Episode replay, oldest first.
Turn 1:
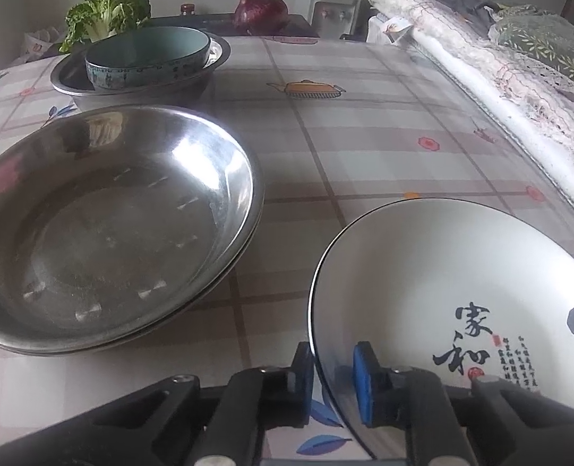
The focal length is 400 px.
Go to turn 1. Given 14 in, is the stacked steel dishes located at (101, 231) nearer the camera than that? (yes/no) yes
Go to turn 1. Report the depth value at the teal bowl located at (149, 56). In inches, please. 13.9 in
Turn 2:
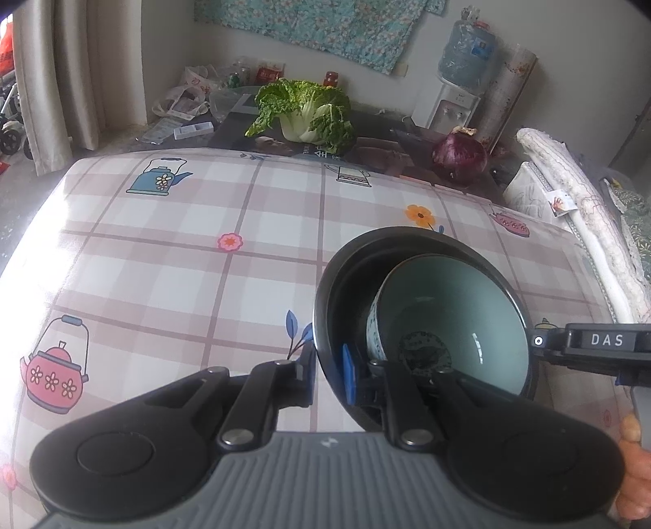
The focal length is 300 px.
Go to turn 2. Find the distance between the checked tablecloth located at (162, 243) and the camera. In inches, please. 9.2 in
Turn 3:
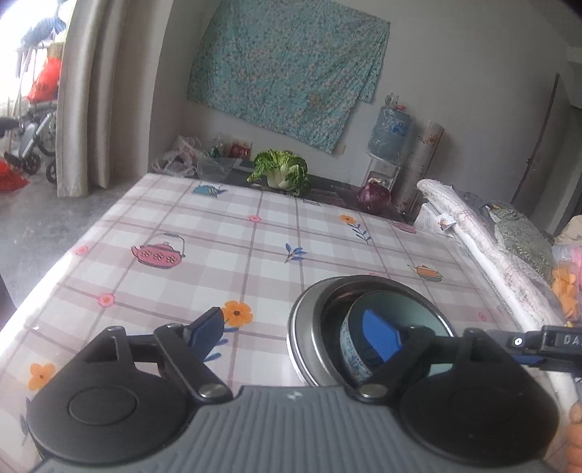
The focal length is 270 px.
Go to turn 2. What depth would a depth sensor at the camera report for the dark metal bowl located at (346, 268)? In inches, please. 7.6 in
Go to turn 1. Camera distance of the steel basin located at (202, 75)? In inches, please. 12.2 in
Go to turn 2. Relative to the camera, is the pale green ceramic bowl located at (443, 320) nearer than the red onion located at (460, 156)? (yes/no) yes
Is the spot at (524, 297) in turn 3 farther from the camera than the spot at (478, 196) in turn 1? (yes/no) yes
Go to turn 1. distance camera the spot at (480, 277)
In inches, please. 8.1 in
